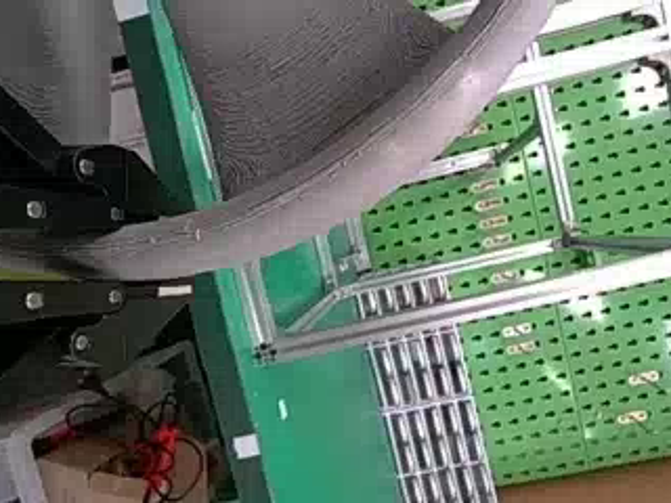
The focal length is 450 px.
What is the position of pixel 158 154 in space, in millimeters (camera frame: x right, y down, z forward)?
(-150, -83, 399)

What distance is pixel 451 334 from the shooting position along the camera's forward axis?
1.072 m

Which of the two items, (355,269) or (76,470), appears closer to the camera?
(76,470)

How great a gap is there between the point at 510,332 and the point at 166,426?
864 millimetres

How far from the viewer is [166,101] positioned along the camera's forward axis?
0.396 metres

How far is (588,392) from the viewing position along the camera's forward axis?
1171 millimetres

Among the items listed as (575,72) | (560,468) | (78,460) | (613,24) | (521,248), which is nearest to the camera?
(575,72)

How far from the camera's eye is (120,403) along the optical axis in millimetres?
933

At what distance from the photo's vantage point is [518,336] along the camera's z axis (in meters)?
1.193

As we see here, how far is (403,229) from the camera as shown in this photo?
1.232 metres

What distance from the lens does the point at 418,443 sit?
3.584ft

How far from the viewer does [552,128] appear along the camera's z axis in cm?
73.1

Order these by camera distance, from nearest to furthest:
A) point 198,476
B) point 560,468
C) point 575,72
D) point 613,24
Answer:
point 575,72 < point 198,476 < point 613,24 < point 560,468

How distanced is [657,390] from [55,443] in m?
1.415

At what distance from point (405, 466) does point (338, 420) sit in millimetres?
525

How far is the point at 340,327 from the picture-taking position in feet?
1.397

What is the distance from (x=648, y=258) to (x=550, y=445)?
103.1cm

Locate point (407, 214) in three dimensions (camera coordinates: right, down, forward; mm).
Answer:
(199, -100, 1228)

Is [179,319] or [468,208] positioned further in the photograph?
[179,319]

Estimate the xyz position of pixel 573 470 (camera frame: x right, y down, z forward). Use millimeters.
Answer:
(660, 609, 1190)

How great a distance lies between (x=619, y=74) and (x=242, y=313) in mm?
1195

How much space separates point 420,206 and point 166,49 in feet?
2.936

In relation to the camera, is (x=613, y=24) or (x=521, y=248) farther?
(x=613, y=24)
